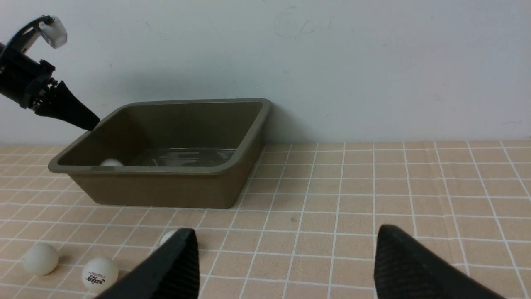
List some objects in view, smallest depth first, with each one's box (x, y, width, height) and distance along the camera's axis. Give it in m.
white ball: [81, 257, 38, 36]; 0.443 m
white ball: [22, 243, 37, 33]; 0.489 m
white ball: [100, 158, 23, 8]; 0.647 m
brown open box: [48, 98, 223, 110]; 0.714 m

